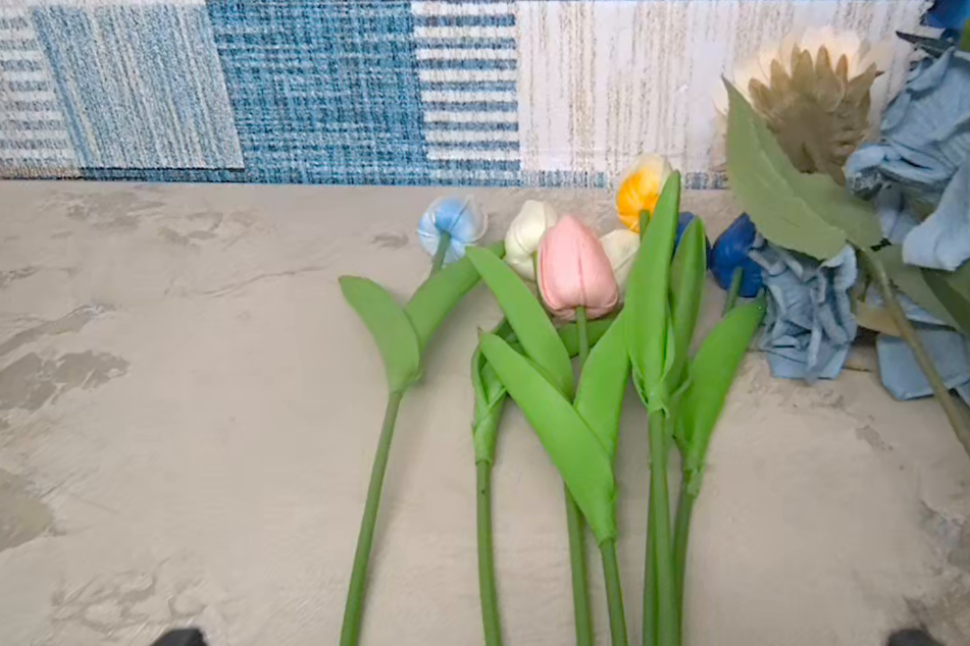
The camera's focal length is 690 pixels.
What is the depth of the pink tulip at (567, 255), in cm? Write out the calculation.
Physical size ≈ 4.0 cm
Endpoints: (556, 222), (586, 311)
Apparent size = sqrt((586 - 556)^2 + (311 - 222)^2) = 94 px
Depth = focal length * physical size / apparent size = 690 * 4.0 / 94 = 29.4 cm
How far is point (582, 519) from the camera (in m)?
0.252
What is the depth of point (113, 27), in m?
0.478
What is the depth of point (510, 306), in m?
0.311
